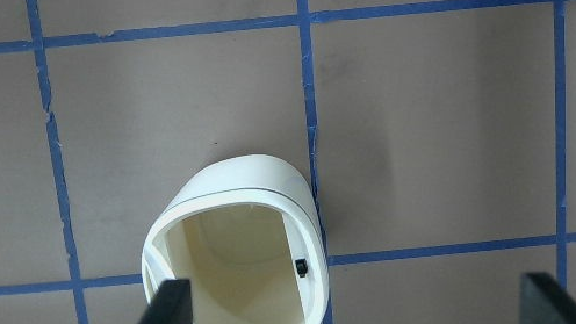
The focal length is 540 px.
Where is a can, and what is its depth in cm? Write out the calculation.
Pixel: (240, 180)
Endpoints: (141, 280), (323, 246)
Apparent span = √((323 − 141)² + (280 − 246)²) = 185 px
Physical span ≈ 13.1 cm
Depth = focal length × physical span ÷ apparent span = 540 × 13.1 ÷ 185 = 38.2 cm
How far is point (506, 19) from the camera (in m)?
0.50
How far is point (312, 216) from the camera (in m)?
0.43
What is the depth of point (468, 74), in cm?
50.5
